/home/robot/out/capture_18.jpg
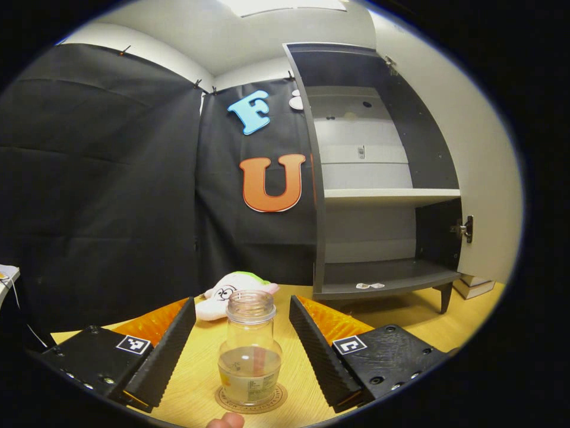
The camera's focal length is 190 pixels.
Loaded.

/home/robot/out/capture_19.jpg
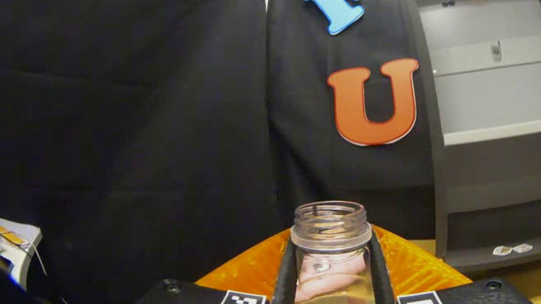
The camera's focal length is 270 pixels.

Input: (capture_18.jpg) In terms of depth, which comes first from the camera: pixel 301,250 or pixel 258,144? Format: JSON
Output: {"answer": "pixel 301,250"}
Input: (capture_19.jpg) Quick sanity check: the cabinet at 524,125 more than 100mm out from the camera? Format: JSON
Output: {"answer": true}
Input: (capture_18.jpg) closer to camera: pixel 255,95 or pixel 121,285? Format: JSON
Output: {"answer": "pixel 121,285"}
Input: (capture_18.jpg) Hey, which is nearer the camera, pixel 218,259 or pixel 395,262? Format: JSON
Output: {"answer": "pixel 395,262"}
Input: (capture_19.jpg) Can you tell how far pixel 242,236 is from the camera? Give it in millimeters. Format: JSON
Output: {"answer_mm": 976}
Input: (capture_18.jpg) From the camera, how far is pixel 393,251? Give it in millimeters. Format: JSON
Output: {"answer_mm": 580}
